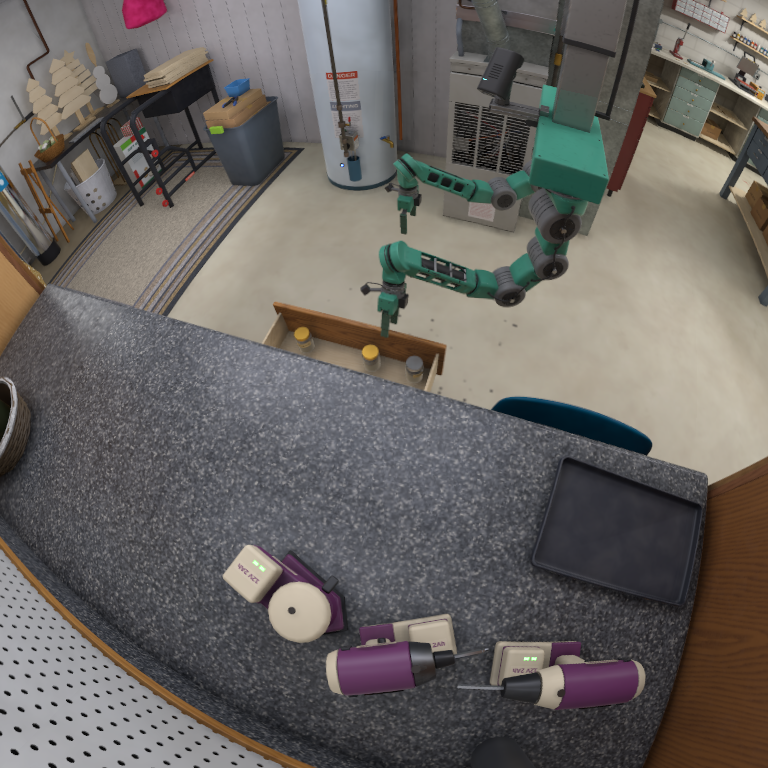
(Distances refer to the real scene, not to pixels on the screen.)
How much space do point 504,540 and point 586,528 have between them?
14.1 cm

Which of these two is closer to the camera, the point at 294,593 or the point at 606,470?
the point at 294,593

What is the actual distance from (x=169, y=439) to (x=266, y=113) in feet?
8.288

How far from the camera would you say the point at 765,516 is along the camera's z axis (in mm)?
388

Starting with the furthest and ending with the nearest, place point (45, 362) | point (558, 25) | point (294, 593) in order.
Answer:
point (558, 25)
point (45, 362)
point (294, 593)

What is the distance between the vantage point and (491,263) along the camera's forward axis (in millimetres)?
2036

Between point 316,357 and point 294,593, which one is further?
point 316,357

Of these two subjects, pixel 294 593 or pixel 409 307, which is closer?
pixel 294 593

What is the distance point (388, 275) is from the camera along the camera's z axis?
3.465 ft

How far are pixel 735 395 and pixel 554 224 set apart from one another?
5.630 feet

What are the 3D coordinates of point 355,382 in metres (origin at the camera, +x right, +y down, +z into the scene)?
(-0.051, -0.003, 0.711)

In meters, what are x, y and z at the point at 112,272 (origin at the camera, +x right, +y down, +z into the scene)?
(-1.876, -0.771, 2.239)

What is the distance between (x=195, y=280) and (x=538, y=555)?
224.6 centimetres

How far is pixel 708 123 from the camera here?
2.746 metres

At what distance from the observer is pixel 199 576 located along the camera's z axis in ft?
1.830

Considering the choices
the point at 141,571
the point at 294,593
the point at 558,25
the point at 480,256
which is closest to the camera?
the point at 294,593

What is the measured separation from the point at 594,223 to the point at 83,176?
3.966 meters

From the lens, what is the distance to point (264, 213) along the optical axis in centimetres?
235.9

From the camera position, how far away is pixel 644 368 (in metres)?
1.692

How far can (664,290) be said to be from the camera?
1.922 metres

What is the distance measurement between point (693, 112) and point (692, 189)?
1.387 metres

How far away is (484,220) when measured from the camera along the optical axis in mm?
2131

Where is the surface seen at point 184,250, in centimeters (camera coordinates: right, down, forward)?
(-128.5, -86.0, 225.1)
